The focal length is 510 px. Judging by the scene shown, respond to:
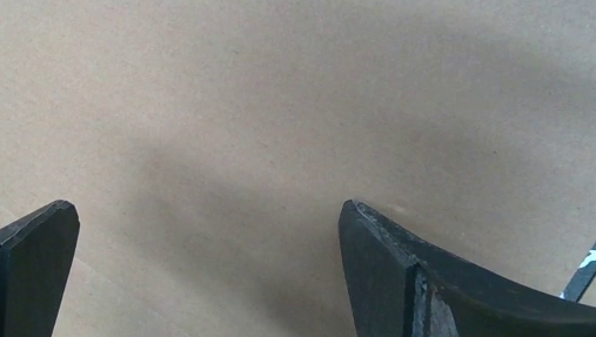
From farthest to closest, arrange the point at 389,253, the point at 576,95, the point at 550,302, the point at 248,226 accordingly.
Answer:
the point at 248,226 > the point at 576,95 > the point at 389,253 > the point at 550,302

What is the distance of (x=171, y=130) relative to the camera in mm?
171

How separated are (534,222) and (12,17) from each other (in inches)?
7.59

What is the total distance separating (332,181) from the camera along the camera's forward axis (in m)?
0.158

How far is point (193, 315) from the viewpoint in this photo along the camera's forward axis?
0.583ft

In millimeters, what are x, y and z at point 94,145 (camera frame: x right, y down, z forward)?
(-75, -9, 181)

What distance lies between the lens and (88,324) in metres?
0.192

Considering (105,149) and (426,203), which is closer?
(426,203)

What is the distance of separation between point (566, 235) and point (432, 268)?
0.064m

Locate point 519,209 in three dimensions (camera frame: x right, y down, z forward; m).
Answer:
(0.058, 0.011, 0.145)

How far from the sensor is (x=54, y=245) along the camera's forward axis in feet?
0.409

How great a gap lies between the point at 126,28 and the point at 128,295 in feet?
0.320

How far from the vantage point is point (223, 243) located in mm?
171

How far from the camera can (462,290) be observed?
8.5 cm

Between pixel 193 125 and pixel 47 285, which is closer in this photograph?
pixel 47 285

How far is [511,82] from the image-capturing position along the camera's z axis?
14.1cm

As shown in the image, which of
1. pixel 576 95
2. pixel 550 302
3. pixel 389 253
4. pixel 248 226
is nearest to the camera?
pixel 550 302

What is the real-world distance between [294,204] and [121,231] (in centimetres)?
6.7

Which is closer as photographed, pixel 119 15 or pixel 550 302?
pixel 550 302

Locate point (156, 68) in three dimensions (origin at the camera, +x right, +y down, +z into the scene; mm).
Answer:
(-49, -34, 170)

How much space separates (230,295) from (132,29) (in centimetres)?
9.8

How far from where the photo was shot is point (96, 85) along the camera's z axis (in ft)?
0.581

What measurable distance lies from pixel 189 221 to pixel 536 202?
105 millimetres
